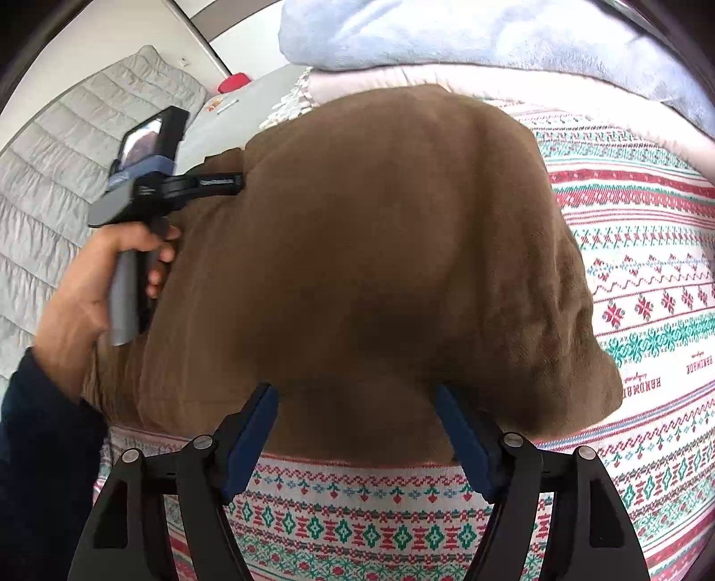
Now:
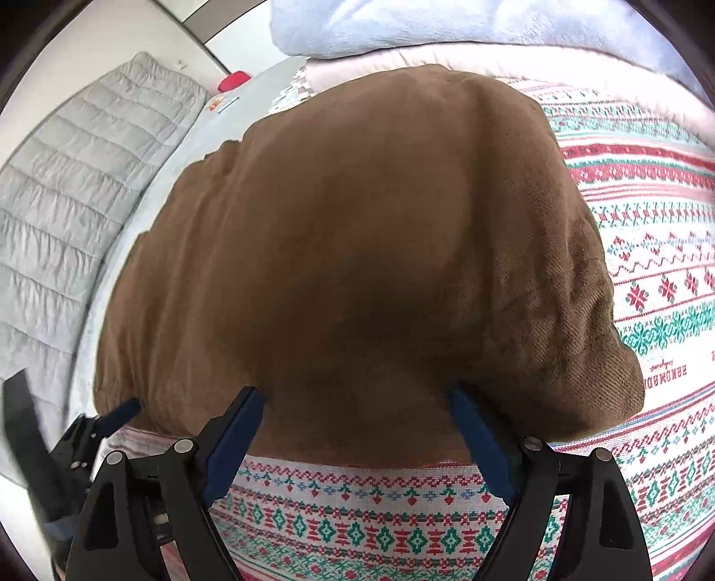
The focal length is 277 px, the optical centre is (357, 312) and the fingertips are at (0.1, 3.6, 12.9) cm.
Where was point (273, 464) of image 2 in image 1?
[263, 463]
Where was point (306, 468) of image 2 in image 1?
[296, 467]
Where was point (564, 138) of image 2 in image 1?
[554, 163]
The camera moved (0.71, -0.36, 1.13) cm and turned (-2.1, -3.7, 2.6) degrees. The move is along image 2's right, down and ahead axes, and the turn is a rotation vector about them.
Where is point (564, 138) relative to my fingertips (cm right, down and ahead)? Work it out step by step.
Match in image 1: (554, 163)
Lens distortion: too large to triangulate
Estimated depth ≈ 14.8 cm
Right of the camera ≈ 17.6 cm
Down from the camera ≈ -14.8 cm
From the fingertips = (right, down, depth) - fingertips = (17.6, -14.8, 14.8) - (0.1, 3.6, 12.9) = (17.5, -18.4, 1.9) cm
Between the fingers? no
